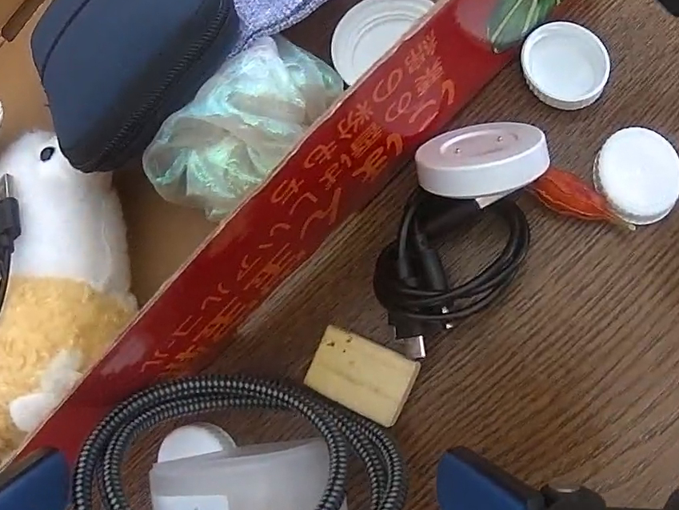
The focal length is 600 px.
Query: Would swinging the camera left bring the plush toy closer to the middle of the image?
Result: Yes
Query: If the image were mirrored left-to-right, which side would the cork be on relative to the navy pouch, left or right?
Result: Left
Query: A bar sliding in from the left side of the image would reach which one last, the cork or the plush toy?
Result: The cork
Query: If you sort the navy pouch and the white puck charger by negative x ascending, which is at index 0, the navy pouch or the white puck charger?
Result: The white puck charger
